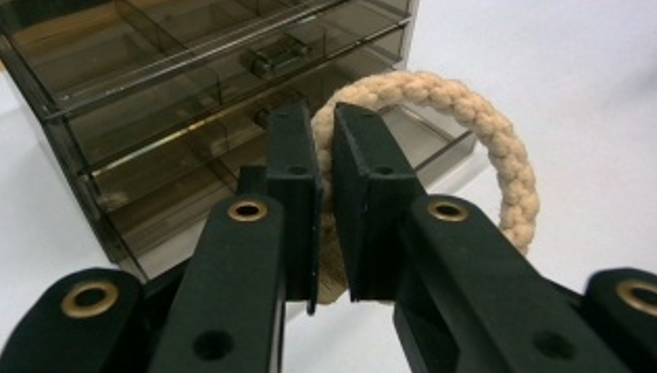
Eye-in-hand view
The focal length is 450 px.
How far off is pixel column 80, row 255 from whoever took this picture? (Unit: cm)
24.6 centimetres

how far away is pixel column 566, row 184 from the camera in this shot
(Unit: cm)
30.5 centimetres

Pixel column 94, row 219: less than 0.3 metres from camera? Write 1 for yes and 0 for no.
1

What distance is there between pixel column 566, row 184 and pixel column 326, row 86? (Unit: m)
0.167 metres

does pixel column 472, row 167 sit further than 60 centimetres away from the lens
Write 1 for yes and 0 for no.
0

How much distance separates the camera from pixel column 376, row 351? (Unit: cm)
22.4 centimetres

